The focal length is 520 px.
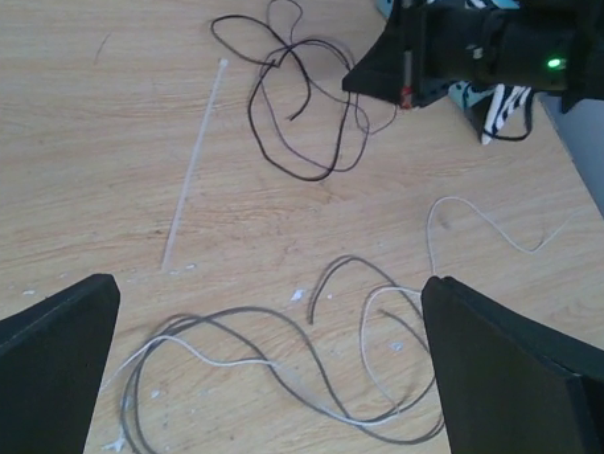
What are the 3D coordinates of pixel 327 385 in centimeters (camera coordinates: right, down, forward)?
(2.2, 14.4, 47.0)

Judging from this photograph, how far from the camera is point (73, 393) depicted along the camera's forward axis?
0.11 metres

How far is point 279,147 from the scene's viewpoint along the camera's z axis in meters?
0.55

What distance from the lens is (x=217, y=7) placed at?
0.58 meters

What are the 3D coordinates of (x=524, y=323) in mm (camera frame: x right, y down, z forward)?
(44, 19, 106)

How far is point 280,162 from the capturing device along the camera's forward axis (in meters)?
0.54

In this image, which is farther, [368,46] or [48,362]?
[368,46]

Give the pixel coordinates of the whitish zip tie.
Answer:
(189, 175)

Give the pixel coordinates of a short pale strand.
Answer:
(490, 223)

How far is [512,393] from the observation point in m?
0.10

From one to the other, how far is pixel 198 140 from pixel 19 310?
0.23 metres

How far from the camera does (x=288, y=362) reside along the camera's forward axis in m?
0.46

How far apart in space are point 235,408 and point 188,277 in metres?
0.12

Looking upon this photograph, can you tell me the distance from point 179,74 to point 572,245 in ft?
1.82

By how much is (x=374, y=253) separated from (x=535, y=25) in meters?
0.26

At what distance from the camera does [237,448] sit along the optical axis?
0.41 m

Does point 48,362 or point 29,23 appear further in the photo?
point 29,23

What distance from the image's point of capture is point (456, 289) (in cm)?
12.9

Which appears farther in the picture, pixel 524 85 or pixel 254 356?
pixel 254 356
